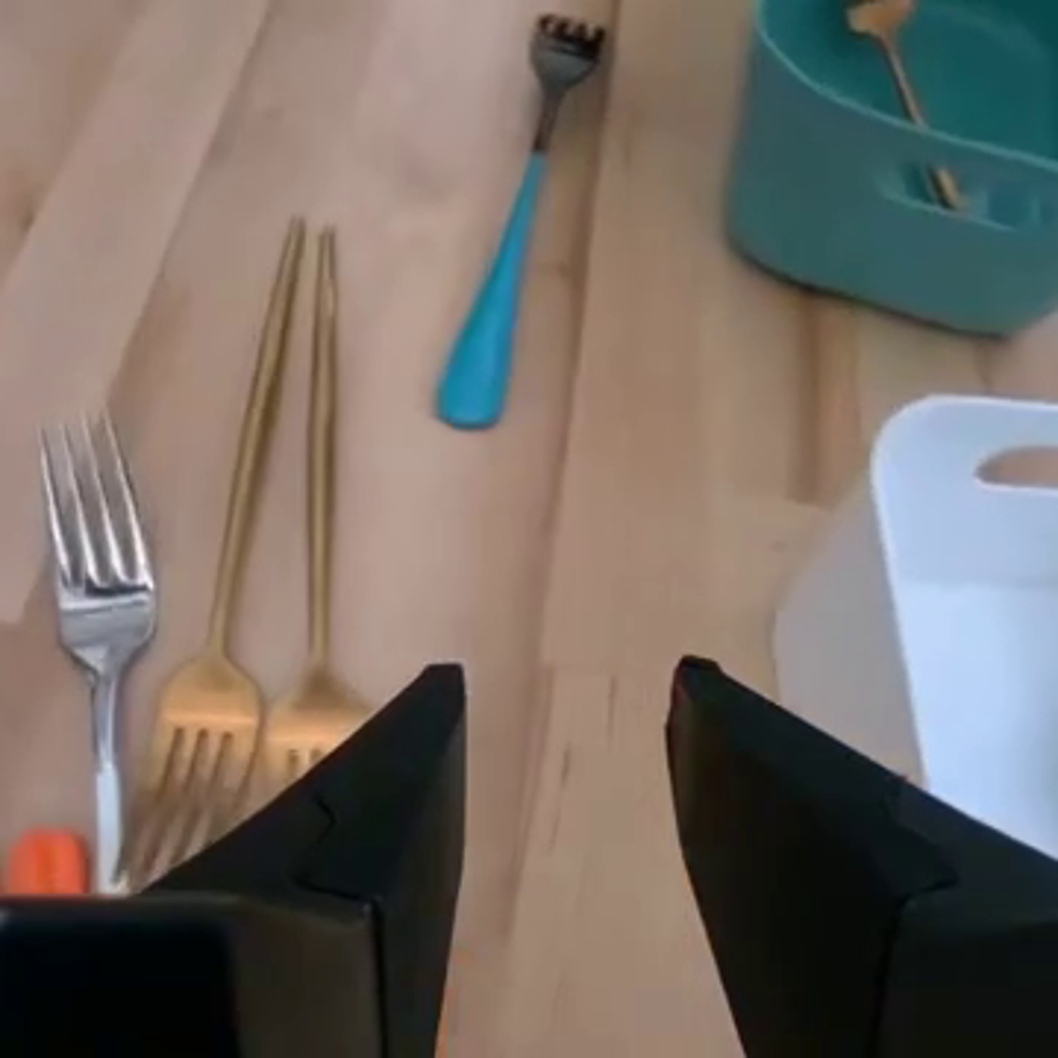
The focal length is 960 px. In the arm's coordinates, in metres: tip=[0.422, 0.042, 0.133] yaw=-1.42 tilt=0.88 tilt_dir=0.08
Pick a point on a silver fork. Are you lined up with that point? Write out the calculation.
Silver fork: pixel (98, 559)
Where the gripper would land, going straight down: (485, 894)
Offset right in the picture ≈ -0.108 m
Offset up in the picture ≈ 0.084 m
Picture right, in the arm's axes = (cos(yaw), sin(yaw)) = (cos(-1.42), sin(-1.42)) = (0.150, -0.989)
Picture up, in the arm's axes = (-sin(yaw), cos(yaw)) = (0.989, 0.150)
Move = offset right · picture right + offset up · picture up = -0.108 · (0.150, -0.989) + 0.084 · (0.989, 0.150) = (0.067, 0.119) m
New position = tip + move = (0.422, 0.042) + (0.067, 0.119) = (0.489, 0.161) m
Length of the move = √(0.067² + 0.119²) = 0.137 m
Lined up (within 0.02 m)? 0.137 ≥ 0.02, so no
